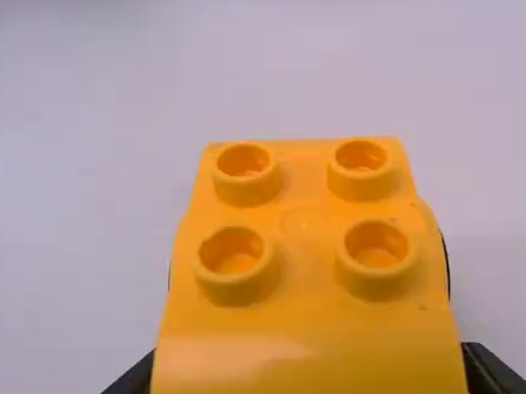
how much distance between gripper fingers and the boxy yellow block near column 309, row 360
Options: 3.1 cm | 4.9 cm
4.9 cm

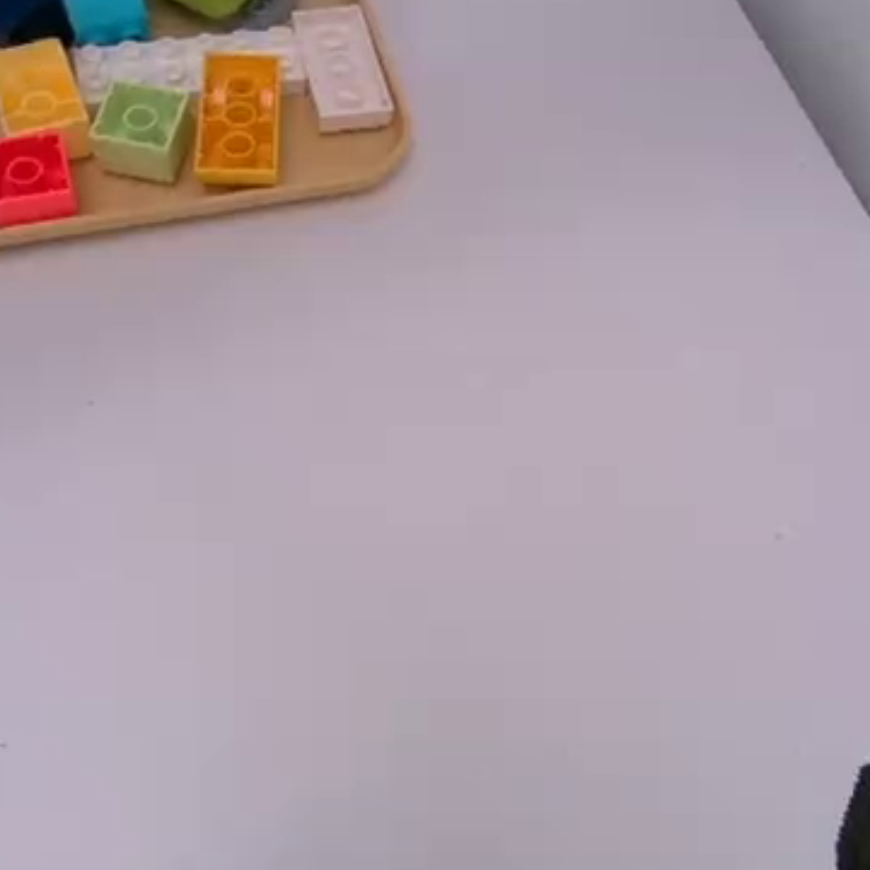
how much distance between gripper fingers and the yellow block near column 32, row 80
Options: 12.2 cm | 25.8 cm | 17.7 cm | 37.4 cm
37.4 cm

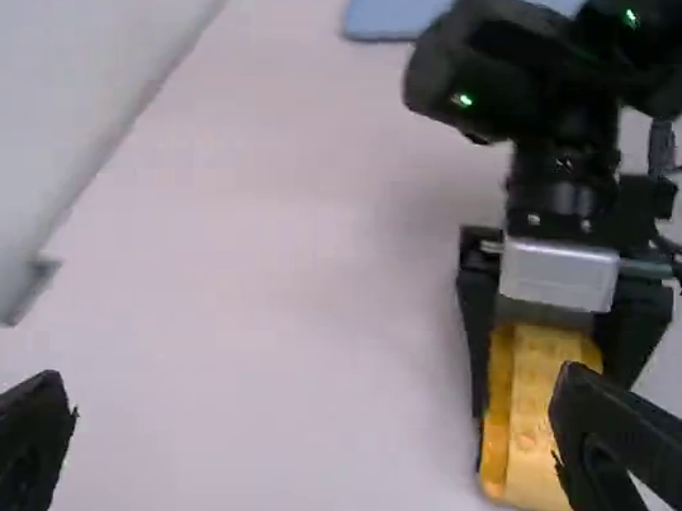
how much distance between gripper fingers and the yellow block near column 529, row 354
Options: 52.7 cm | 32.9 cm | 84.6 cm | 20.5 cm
20.5 cm

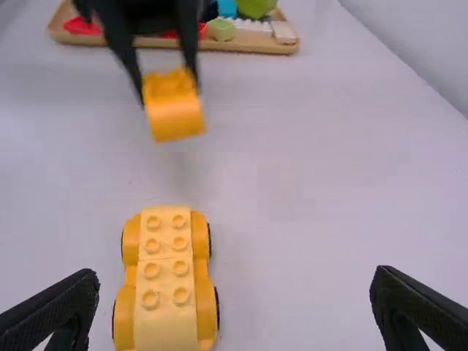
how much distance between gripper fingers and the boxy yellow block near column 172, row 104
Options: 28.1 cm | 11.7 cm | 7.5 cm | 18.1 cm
11.7 cm

